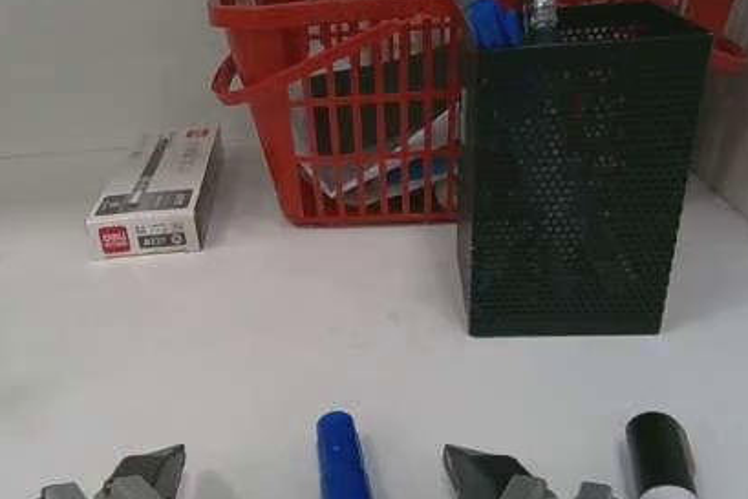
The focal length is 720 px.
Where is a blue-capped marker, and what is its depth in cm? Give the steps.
Pixel: (342, 467)
Edge pixels: (319, 471), (367, 467)
Size in pixels = √((367 - 319)² + (471 - 467)²) = 48 px
Real size ≈ 1.3 cm
Depth = focal length × real size / size in pixels = 720 × 1.3 / 48 = 19.5 cm
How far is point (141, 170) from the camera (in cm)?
42.3
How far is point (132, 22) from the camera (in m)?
0.486
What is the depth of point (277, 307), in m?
0.316
